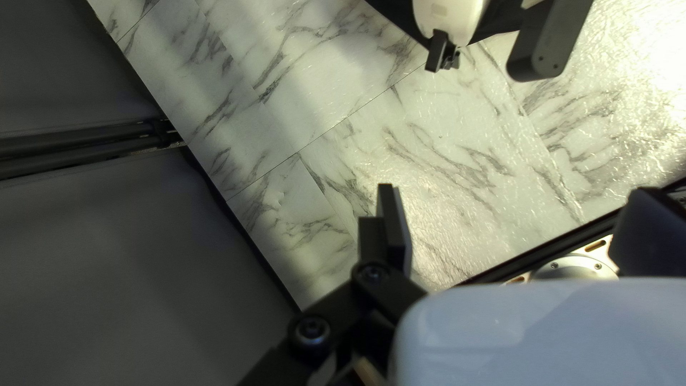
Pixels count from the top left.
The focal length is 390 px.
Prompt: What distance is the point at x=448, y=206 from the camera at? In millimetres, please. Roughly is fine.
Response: 575 millimetres

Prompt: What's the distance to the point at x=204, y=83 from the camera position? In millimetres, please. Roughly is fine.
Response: 611 millimetres

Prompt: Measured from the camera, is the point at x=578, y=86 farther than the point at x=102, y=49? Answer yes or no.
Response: no

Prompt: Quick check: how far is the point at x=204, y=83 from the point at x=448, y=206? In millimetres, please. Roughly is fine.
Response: 424 millimetres

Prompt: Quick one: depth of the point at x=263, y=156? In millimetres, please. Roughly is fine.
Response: 621 millimetres

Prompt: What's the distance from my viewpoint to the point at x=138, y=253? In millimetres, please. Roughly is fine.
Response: 491 millimetres

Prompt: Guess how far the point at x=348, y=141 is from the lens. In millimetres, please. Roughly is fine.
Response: 583 millimetres

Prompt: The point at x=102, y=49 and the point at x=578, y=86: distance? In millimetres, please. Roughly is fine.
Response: 707 millimetres

